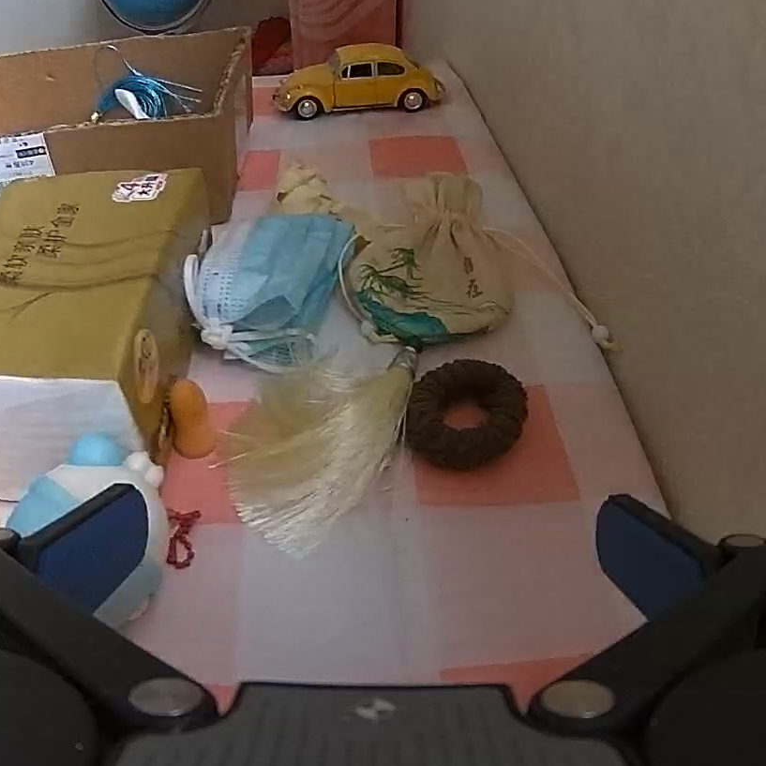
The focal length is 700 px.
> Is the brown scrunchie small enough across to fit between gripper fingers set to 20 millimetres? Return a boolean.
False
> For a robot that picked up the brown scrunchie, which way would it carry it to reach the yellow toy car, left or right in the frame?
Left
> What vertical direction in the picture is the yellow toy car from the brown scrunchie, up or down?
Up
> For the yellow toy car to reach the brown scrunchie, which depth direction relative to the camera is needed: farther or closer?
Closer
